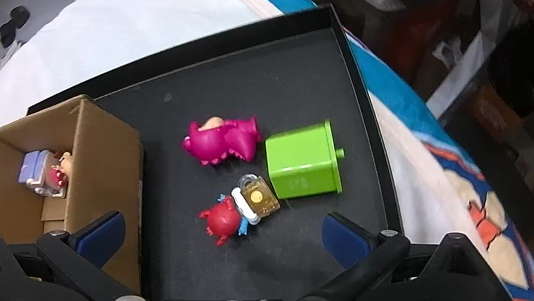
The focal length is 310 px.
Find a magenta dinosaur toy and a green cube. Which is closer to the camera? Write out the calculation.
Magenta dinosaur toy: at (222, 141), depth ≈ 26.0 cm
Green cube: at (302, 162), depth ≈ 21.1 cm
Depths: 21.1 < 26.0
Closer: green cube
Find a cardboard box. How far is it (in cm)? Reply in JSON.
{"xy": [107, 156], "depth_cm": 24.1}
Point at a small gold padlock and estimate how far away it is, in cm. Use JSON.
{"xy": [258, 198], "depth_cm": 23.7}
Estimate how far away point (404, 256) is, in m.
0.075
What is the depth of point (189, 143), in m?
0.270
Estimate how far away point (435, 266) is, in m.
0.064
